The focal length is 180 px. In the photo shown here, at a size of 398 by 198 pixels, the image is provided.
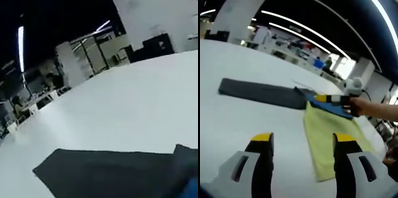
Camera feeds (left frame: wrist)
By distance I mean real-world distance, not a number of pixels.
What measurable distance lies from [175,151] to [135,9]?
2884 mm

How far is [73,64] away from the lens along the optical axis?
245.49 inches

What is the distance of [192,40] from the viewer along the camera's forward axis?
2.303 m

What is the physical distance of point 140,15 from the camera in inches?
101.92

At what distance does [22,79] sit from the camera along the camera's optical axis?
19.178ft

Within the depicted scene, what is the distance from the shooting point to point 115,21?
330.0cm

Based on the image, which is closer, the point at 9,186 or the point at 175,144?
the point at 175,144

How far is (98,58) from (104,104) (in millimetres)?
5671

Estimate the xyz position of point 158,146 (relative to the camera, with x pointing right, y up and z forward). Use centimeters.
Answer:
(8.2, -6.6, 23.6)

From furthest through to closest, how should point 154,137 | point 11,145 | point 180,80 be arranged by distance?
point 11,145, point 180,80, point 154,137

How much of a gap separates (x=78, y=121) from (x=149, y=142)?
1.048 ft

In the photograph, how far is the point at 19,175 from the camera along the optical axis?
40.2 centimetres

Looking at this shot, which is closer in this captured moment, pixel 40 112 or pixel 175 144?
pixel 175 144

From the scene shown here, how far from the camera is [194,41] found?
2301mm

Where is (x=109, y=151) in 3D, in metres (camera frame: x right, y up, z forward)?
(0.016, -0.085, 0.292)

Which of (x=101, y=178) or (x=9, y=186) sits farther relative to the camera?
(x=9, y=186)

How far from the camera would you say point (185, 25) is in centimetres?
237.4

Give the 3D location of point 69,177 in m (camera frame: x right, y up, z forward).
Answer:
(-0.055, -0.123, 0.276)

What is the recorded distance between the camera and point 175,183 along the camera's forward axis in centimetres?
14.9

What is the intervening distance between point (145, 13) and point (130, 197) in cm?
278.3

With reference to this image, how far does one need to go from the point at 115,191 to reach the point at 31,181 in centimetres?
22.9

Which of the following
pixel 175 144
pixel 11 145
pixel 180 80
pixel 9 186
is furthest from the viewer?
pixel 11 145

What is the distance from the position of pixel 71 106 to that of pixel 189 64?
0.534m
